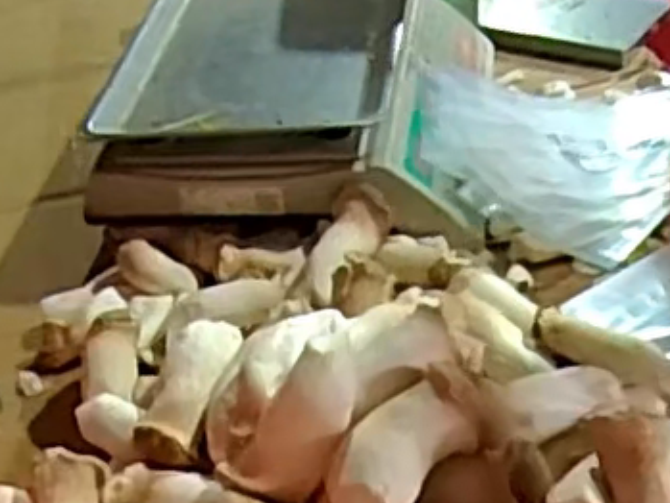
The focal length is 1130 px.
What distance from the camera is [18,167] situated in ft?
3.406

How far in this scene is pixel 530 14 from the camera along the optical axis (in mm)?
1162

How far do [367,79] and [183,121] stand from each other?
15.0 centimetres

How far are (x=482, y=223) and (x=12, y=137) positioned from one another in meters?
0.487

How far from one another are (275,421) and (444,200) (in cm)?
31.6

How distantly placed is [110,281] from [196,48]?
230 mm

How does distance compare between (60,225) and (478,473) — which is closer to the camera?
(478,473)

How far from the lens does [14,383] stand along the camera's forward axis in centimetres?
82.9

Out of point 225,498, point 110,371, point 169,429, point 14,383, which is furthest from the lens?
point 14,383

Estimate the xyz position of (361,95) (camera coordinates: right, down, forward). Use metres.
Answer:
(0.021, -0.122, 0.877)

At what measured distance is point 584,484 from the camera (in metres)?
0.548

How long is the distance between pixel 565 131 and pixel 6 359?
1.622 ft

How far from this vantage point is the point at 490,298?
0.761 metres

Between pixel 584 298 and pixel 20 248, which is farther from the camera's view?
pixel 20 248

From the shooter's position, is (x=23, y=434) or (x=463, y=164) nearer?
(x=23, y=434)

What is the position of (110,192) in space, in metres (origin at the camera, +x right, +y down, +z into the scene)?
(-0.173, -0.045, 0.871)

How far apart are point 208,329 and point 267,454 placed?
0.133 metres

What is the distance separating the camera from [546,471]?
594 millimetres

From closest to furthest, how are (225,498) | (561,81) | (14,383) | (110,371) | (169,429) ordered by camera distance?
(225,498) → (169,429) → (110,371) → (14,383) → (561,81)

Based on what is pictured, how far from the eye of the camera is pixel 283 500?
58.6cm

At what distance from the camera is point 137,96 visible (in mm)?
897

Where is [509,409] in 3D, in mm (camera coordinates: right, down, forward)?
(97, 88, 633)

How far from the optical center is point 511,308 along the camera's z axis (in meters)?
0.762
